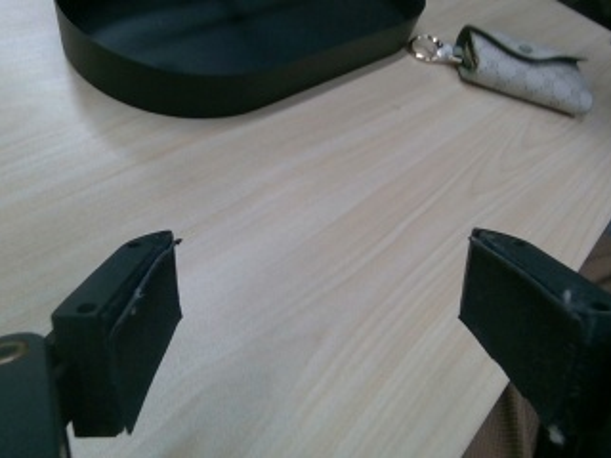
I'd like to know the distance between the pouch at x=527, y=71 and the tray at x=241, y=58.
8.8 inches.

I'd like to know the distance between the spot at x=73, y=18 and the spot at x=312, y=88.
6.2 inches.

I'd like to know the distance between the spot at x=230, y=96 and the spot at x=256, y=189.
2.3 inches.

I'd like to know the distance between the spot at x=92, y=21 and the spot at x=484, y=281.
11.0 inches.

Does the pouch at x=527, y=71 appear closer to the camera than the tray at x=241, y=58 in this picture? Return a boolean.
False

